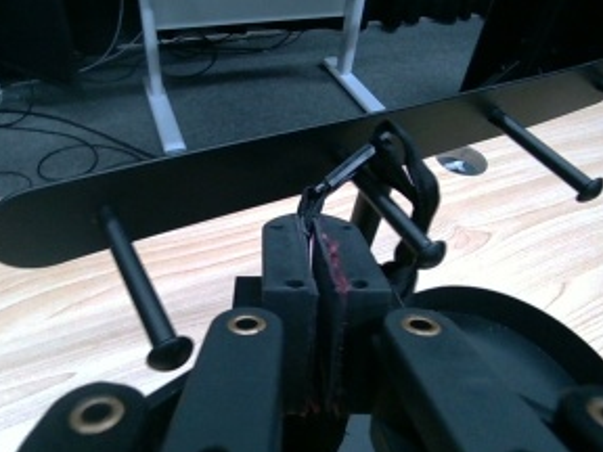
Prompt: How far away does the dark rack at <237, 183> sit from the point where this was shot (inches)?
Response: About 4.6 in.

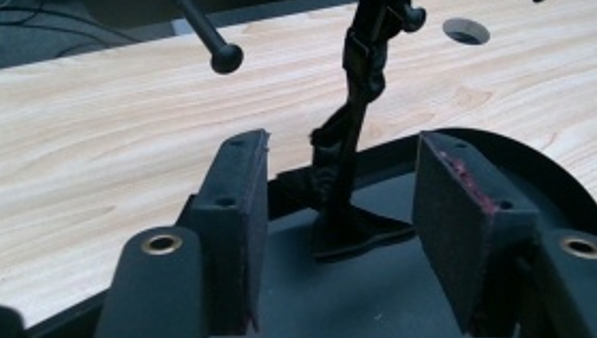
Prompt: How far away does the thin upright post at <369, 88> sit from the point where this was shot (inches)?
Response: About 7.7 in.

